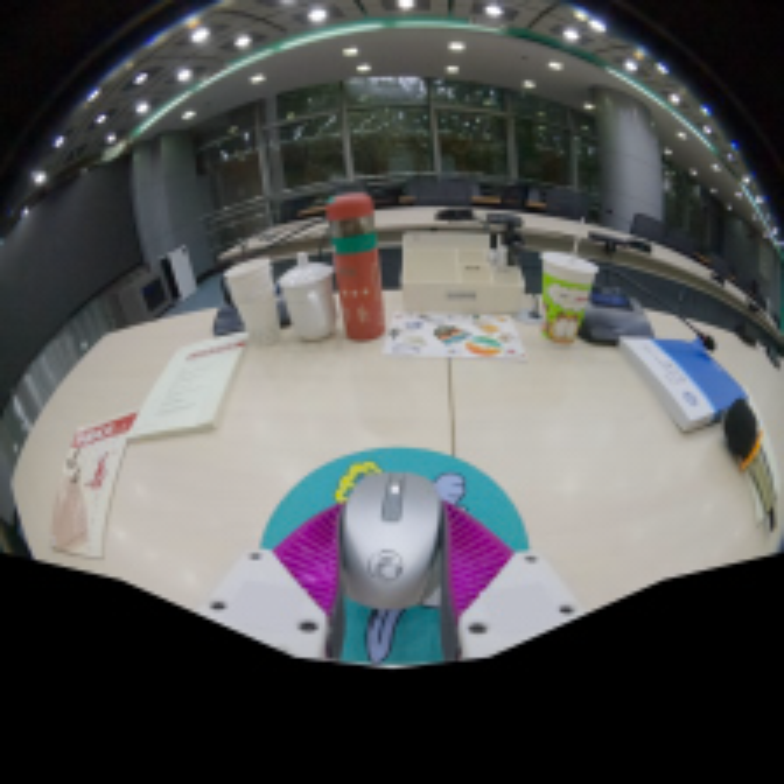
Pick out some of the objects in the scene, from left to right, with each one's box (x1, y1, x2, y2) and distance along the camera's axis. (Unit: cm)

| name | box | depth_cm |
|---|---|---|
| white notepad | [130, 332, 248, 441] | 39.0 |
| white paper cup | [234, 290, 280, 346] | 46.9 |
| teal mouse pad | [262, 448, 528, 665] | 16.2 |
| white lidded mug | [280, 252, 336, 340] | 42.1 |
| red thermos bottle | [326, 192, 385, 340] | 36.3 |
| sticker sheet | [385, 312, 525, 360] | 46.4 |
| beige storage box | [402, 231, 525, 315] | 53.0 |
| green paper cup | [542, 252, 598, 343] | 35.3 |

